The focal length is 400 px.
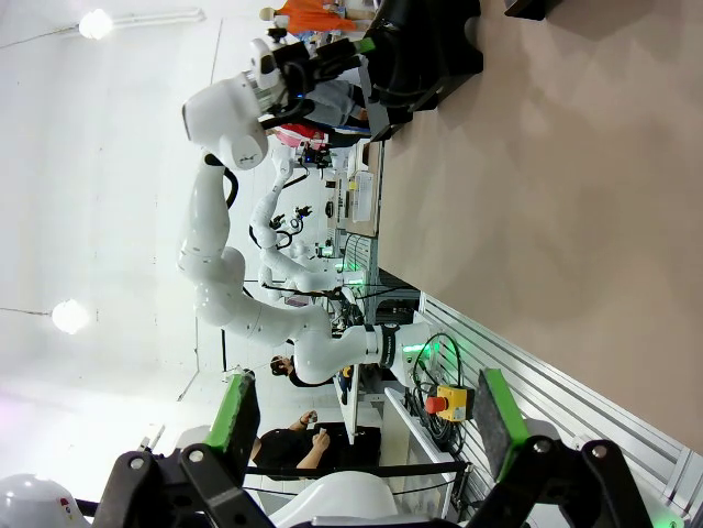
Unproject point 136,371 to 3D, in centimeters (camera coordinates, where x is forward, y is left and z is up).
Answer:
(462.7, 286.2, -131.1)

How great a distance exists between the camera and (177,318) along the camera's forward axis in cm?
494.3

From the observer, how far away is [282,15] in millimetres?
3798

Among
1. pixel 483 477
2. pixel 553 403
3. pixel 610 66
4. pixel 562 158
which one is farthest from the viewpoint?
pixel 483 477

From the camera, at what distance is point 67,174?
14.371ft

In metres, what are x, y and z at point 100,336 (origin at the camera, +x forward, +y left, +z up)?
(4.579, 3.407, -0.862)

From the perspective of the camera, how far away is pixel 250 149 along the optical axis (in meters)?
0.624

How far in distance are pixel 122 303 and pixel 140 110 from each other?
2.675 metres

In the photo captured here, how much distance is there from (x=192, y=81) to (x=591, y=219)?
589.9 cm

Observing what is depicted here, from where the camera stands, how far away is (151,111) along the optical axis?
4753 millimetres

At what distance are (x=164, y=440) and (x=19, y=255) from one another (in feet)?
11.296

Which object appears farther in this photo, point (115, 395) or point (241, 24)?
point (241, 24)

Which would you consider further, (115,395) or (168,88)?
(168,88)

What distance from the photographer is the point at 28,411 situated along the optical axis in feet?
10.166

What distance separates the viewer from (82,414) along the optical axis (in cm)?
340.5

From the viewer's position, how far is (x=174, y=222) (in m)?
4.924

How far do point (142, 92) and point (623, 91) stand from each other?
234.96 inches

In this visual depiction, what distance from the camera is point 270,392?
4199mm

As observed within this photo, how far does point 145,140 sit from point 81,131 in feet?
3.357

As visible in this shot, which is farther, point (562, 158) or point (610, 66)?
point (562, 158)

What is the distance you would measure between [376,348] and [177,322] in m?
4.562

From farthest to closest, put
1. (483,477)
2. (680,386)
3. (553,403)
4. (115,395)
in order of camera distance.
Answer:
1. (115,395)
2. (483,477)
3. (553,403)
4. (680,386)

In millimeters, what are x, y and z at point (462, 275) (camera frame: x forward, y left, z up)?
(648, -185, -6)
